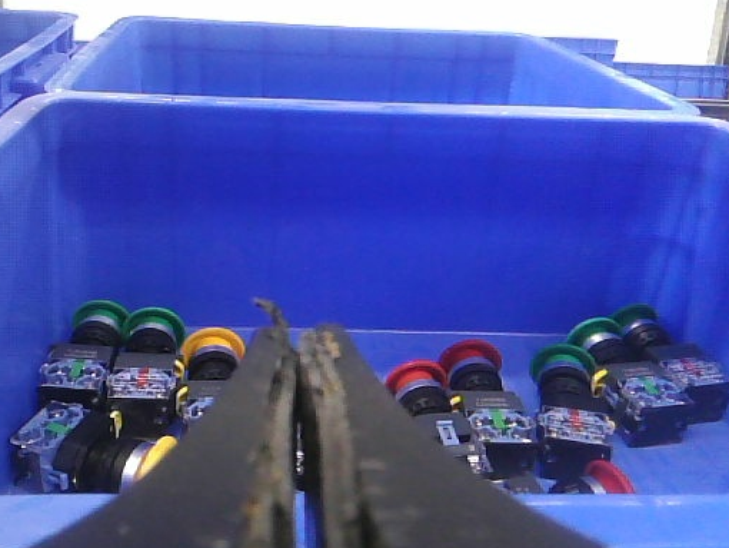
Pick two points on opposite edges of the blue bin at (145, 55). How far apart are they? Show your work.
Physical size ≈ 41.4 cm
Opposite edges: (79, 52), (613, 74)
Apparent size = √((613 − 79)² + (74 − 52)²) = 534 px
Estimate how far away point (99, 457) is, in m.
0.33
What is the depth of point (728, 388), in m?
0.41
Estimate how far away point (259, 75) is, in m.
0.74
